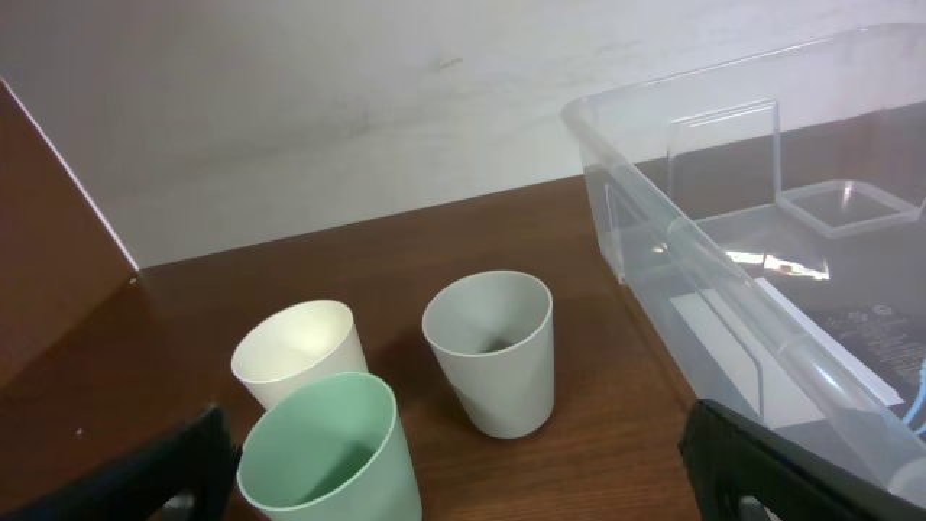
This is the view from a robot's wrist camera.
Reading the image from its top edge downward, does the green cup at pixel 326,469 come after the white cup at pixel 300,348?
Answer:
yes
Camera's-eye view: which sideways move, left or right, would risk hitting the green cup at pixel 326,469?
Answer:
left
After giving the photo a quarter turn to the left, is the gripper below or above the white cup at pixel 300,348?
Answer:
above
